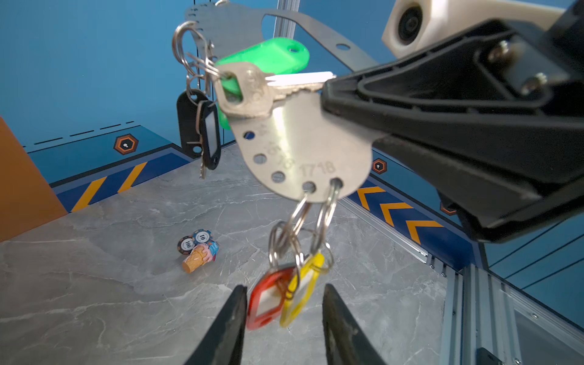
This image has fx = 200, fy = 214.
The distance between the camera and the point at 349,124 comes out to 76 mm.
The distance between the camera and the point at 108,296 comes out to 337 mm.
The distance between the camera and the point at 328,40 comes out to 117 mm.
